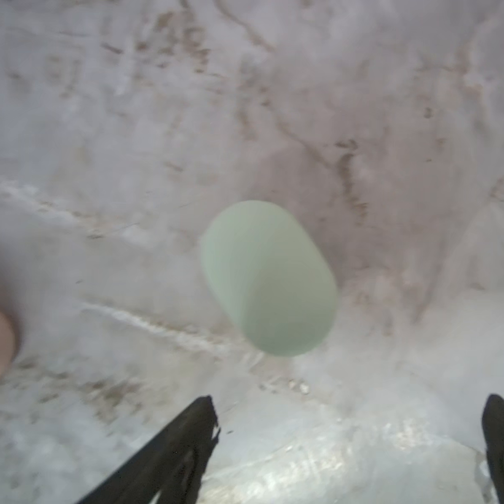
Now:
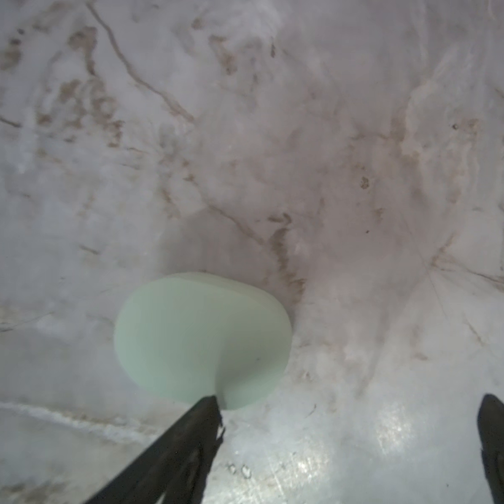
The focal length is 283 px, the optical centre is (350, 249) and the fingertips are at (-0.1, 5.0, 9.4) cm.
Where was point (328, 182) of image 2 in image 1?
[393, 111]
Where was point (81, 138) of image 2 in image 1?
[172, 64]
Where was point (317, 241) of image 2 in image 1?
[381, 167]
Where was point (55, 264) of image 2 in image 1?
[142, 178]
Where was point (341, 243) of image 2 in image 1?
[404, 170]
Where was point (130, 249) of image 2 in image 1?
[209, 168]
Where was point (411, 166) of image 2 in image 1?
[474, 98]
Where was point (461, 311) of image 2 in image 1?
out of view
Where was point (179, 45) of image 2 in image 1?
out of view
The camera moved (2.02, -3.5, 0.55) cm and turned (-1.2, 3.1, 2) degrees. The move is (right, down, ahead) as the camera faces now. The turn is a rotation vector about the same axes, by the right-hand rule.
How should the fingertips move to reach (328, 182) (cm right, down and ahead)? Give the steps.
In image 1: (393, 111)
Lens distortion: small
Corrected for the turn = (393, 111) rotated by (1.2, -3.1, -2) degrees = (373, 103)
Shift in y = 103 - 182 = -79 px
Pixels from centre = 103 - 249 = -146 px
Depth = (focal length × move down - pixels from centre × move ahead) / shift = (283 × (-3.5) - (-146) × 0.55) / (-79) = (-990.5 - (-80.3)) / (-79) = -910.2 / (-79) = 11.5 cm
Right of the camera = (x - centre x) × depth / focal length = (328 - 350) × 11.5 / 283 = -0.9 cm
Down from the camera = (y - centre y) × depth / focal length = (182 - 249) × 11.5 / 283 = -2.7 cm
From the fingertips = (right, down, depth) - fingertips = (-0.9, -2.7, 11.5) - (-0.1, 5.0, 9.4) = (-0.8, -7.7, 2.1) cm
Between the fingers? no
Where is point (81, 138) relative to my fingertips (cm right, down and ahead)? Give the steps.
In image 1: (172, 64)
Lens distortion: small
Corrected for the turn = (172, 64) rotated by (1.2, -3.1, -2) degrees = (140, 55)
Shift in y = 55 - 138 = -83 px
Pixels from centre = 55 - 249 = -194 px
Depth = (focal length × move down - pixels from centre × move ahead) / shift = (283 × (-3.5) - (-194) × 0.55) / (-83) = (-990.5 - (-106.7)) / (-83) = -883.8 / (-83) = 10.6 cm
Right of the camera ≈ -10.1 cm
Down from the camera ≈ -3.9 cm
From the fingertips = (right, down, depth) - fingertips = (-10.1, -3.9, 10.6) - (-0.1, 5.0, 9.4) = (-10.0, -8.9, 1.2) cm
Between the fingers? no
